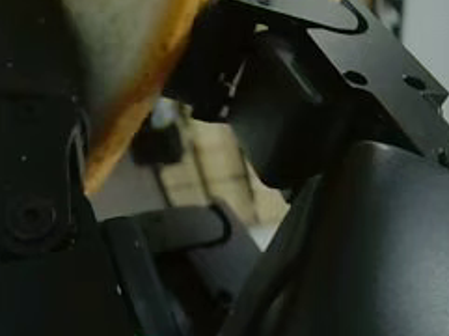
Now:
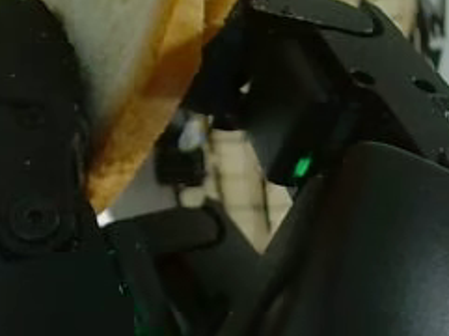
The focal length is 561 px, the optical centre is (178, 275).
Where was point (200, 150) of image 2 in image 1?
[174, 126]
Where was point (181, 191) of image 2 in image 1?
[161, 170]
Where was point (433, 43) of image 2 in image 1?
out of view
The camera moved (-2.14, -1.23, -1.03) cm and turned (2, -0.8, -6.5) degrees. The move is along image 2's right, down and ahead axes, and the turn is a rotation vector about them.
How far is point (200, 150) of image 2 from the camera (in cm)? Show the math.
In image 1: (174, 126)
Lens distortion: small
Without the rotation = (174, 126) rotated by (-2, 0.8, 6.5) degrees = (197, 148)
Parallax in x = 197 - 200 = -3 px, too small to triangulate
Depth ≈ 343.2 cm
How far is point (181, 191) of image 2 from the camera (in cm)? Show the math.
In image 1: (161, 170)
Lens distortion: small
Without the rotation = (161, 170) rotated by (-2, 0.8, 6.5) degrees = (180, 189)
Parallax in y = 189 - 191 = -2 px, too small to triangulate
Depth ≈ 369.5 cm
